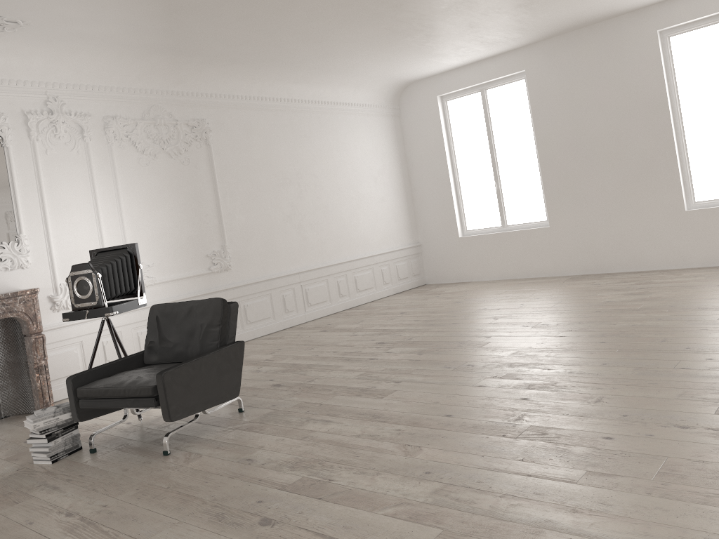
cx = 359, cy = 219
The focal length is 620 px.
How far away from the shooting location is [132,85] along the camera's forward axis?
7.69 meters

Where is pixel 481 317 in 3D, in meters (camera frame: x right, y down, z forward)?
(1.50, 1.20, 7.62)

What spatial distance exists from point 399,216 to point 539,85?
338cm

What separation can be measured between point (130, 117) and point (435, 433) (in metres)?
5.63

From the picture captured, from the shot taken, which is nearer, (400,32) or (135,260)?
(135,260)

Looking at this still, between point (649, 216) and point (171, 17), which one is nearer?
point (171, 17)

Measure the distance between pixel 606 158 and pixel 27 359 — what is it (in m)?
8.19

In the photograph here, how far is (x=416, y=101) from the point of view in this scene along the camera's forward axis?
38.3 ft

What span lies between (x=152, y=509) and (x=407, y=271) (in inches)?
329

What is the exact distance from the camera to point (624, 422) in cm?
363

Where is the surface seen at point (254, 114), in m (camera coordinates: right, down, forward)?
(-1.55, -1.56, 9.18)

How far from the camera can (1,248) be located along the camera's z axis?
6381 millimetres

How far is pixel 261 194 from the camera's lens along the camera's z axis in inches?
358

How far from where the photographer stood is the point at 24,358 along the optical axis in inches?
244

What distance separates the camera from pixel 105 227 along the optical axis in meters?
7.24

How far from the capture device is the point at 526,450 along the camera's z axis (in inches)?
135

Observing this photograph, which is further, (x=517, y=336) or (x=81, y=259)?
(x=81, y=259)

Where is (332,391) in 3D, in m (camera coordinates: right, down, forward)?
(-0.23, 1.47, 5.30)

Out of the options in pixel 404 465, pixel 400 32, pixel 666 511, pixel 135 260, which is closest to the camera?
pixel 666 511

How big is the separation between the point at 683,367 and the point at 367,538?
2884mm

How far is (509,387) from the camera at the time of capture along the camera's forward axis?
4631mm

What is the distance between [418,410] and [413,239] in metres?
7.49

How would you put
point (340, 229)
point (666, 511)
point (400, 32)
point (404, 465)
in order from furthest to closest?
point (340, 229) → point (400, 32) → point (404, 465) → point (666, 511)
